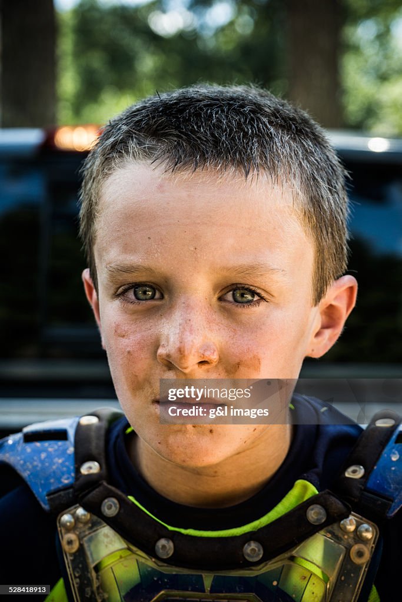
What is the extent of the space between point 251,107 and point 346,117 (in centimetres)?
1765

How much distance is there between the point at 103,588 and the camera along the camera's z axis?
1.42 m

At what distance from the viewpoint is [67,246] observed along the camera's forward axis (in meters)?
2.89

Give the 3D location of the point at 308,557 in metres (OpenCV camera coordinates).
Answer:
(0.22, 0.53, 1.38)

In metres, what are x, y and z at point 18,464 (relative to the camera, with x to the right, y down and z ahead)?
(-0.44, 0.40, 1.59)

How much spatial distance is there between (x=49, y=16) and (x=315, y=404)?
22.4 feet

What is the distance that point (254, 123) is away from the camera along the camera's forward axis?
59.9 inches

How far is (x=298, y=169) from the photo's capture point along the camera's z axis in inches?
58.4

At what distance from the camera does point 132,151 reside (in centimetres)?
145

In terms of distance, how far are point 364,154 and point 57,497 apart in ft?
6.49

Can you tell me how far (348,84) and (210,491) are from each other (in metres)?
19.7

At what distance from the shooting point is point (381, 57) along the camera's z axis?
59.5 feet

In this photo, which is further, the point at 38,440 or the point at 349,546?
the point at 38,440

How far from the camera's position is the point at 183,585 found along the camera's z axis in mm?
1387

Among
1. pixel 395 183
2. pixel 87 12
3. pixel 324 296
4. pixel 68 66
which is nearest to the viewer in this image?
pixel 324 296

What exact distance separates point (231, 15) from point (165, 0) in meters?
1.61

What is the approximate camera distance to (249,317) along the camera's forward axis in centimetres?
130

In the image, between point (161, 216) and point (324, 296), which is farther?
point (324, 296)

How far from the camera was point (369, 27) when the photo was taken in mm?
14289

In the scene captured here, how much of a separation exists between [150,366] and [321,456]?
51cm

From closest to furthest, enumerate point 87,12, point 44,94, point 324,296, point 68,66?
point 324,296 < point 44,94 < point 87,12 < point 68,66

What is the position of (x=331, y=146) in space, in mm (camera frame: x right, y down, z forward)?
(333, -396, 1690)
